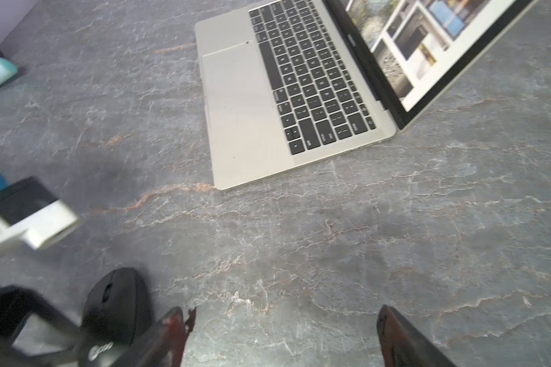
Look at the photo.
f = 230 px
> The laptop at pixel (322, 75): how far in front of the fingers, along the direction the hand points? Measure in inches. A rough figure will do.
About 11 inches.
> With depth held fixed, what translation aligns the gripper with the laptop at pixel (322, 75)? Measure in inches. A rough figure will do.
Right 2 inches and up 3 inches.
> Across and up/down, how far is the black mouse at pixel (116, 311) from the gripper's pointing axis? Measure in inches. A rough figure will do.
Left 6 inches and down 4 inches.
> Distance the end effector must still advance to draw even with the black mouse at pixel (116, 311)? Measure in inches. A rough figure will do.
About 3 inches.
